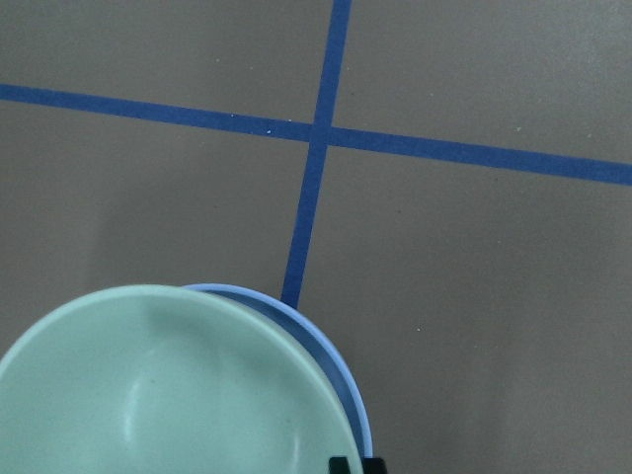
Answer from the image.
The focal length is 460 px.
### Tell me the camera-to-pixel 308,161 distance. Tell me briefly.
It's 24.5 cm away.

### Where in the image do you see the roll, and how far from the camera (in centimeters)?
I don't see the roll anywhere in the frame.

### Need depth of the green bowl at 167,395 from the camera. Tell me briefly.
About 19.7 cm.

